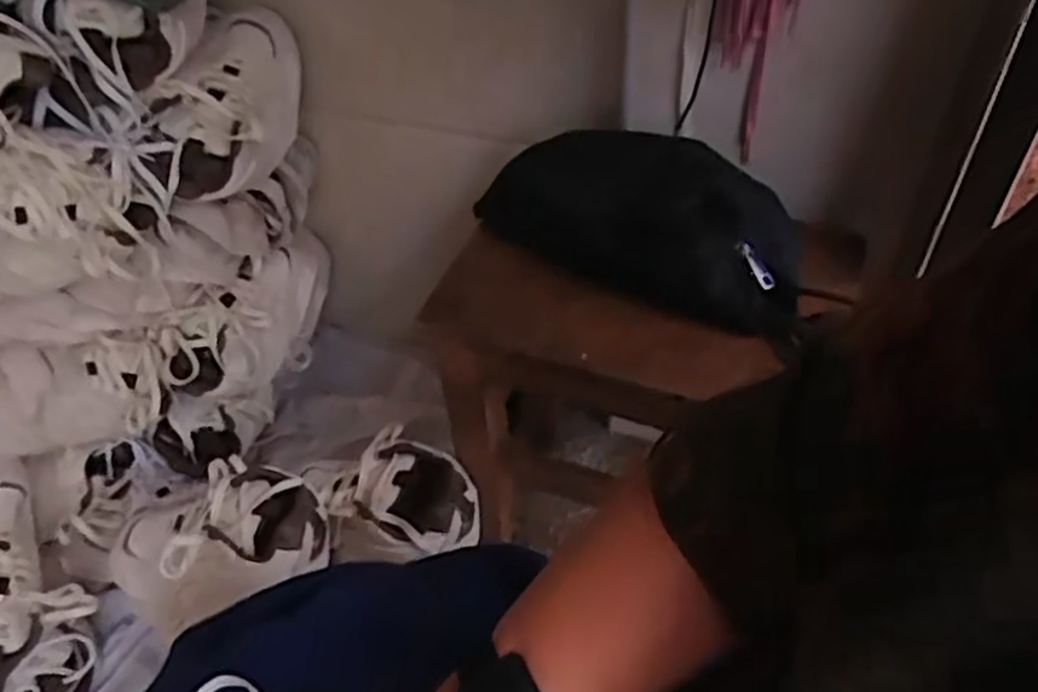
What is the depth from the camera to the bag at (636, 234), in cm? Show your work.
Edges: (476, 201), (798, 324)
Physical size across the line of sight ~ 28.7 cm
Size in pixels = sqrt((798 - 476)**2 + (324 - 201)**2) = 345 px
Focal length ~ 800 px
Depth = focal length * physical size / size in pixels = 800 * 28.7 / 345 = 66.6 cm
